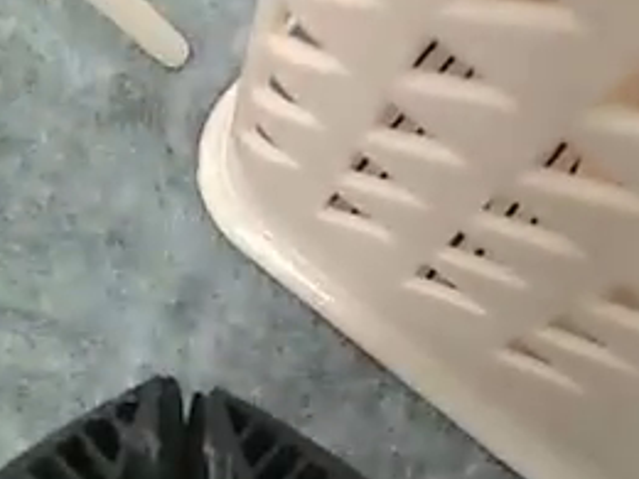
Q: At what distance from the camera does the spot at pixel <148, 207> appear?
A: Depth: 180 mm.
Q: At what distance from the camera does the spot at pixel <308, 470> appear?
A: Depth: 115 mm.
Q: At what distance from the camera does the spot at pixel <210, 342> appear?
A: Depth: 175 mm.
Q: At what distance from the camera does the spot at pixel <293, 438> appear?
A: Depth: 121 mm.
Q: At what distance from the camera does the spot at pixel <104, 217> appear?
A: Depth: 178 mm.
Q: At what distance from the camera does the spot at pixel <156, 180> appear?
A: Depth: 181 mm.
